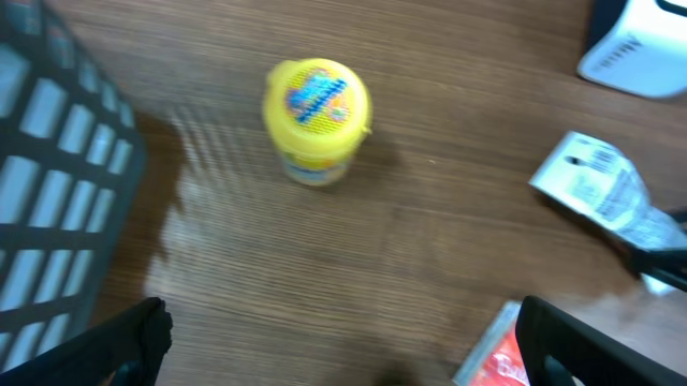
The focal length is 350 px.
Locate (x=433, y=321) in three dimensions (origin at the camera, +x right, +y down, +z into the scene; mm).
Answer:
(66, 94, 255)

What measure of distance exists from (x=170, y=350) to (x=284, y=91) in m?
0.192

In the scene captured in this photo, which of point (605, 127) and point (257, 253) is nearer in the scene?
point (257, 253)

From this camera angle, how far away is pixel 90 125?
17.3 centimetres

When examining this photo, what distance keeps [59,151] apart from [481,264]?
26.8 cm

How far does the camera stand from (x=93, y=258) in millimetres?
208

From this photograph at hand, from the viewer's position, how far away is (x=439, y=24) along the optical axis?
304 mm

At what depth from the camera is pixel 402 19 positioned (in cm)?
30.2

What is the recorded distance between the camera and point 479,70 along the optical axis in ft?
0.978

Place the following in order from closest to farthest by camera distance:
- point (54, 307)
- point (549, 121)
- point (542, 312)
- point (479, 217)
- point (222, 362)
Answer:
point (542, 312), point (54, 307), point (222, 362), point (479, 217), point (549, 121)

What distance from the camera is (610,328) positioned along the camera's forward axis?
0.865 feet

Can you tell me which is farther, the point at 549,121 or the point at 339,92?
the point at 549,121

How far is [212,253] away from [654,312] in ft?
1.120

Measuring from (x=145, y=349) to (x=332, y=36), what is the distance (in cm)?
27.2

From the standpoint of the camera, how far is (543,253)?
271 mm

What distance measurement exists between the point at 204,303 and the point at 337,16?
0.254m

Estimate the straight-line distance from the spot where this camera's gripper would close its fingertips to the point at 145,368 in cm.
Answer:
5.0

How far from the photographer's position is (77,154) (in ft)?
0.550

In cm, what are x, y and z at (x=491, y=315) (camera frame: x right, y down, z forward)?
(11.0, 9.1, 25.9)

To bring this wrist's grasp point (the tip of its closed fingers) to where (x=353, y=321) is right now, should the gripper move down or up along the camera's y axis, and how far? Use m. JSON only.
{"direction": "down", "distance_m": 0.058}

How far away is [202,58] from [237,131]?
7.0cm

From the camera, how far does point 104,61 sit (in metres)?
0.273

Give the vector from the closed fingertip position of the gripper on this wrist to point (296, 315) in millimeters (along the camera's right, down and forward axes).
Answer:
(-33, 53, 153)

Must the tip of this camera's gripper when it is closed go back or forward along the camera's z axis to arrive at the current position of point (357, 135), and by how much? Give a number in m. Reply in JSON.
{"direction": "forward", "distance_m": 0.092}

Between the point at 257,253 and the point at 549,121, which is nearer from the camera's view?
the point at 257,253

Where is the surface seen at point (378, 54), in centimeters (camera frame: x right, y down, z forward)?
(2.9, -11.8, 29.3)

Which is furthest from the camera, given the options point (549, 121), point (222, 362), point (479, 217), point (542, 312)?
point (549, 121)
